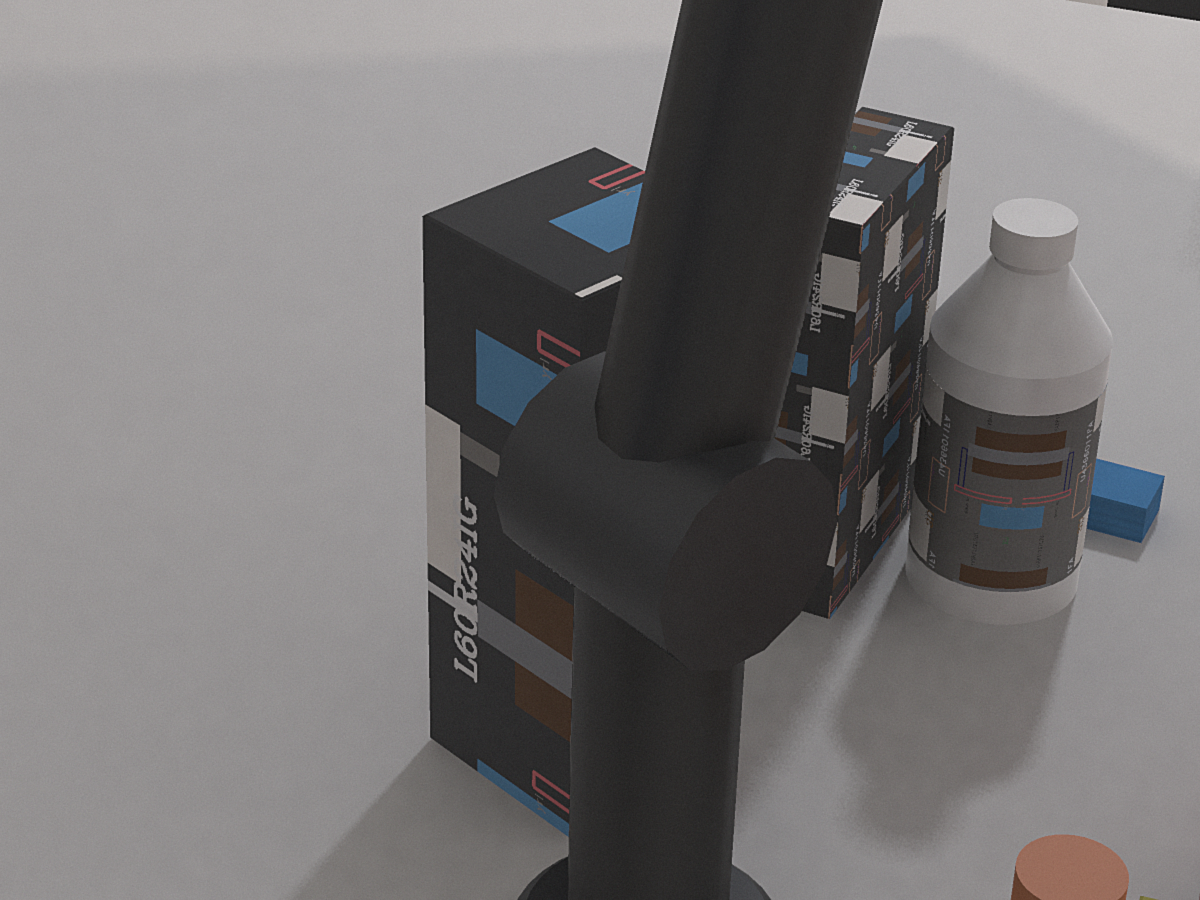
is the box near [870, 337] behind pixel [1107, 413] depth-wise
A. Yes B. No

B

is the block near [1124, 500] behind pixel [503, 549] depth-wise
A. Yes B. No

A

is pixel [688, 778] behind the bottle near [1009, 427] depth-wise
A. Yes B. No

B

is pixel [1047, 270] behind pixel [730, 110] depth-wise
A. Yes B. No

A

